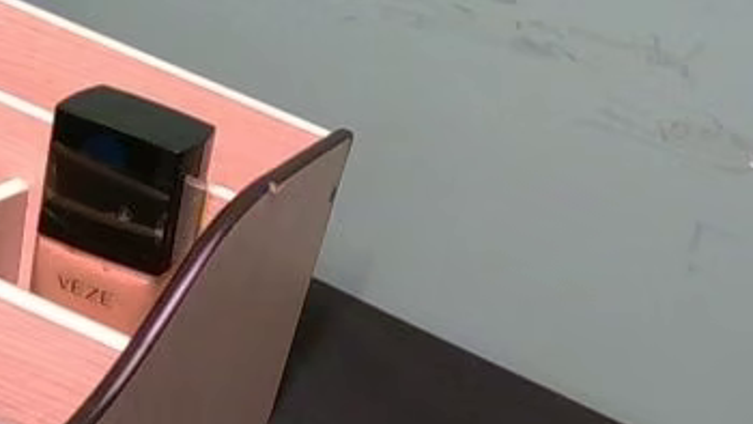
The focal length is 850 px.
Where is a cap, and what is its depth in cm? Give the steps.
Location: (125, 158)
Opposite edges: (99, 257), (147, 101)
Span in the image = sqrt((147 - 99)**2 + (257 - 101)**2) = 163 px
True span ~ 4.6 cm
Distance from the camera = focal length * true span / span in the image = 850 * 4.6 / 163 = 24.0 cm
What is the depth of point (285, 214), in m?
0.263
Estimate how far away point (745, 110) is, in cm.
40.0
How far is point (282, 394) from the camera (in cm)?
38.0
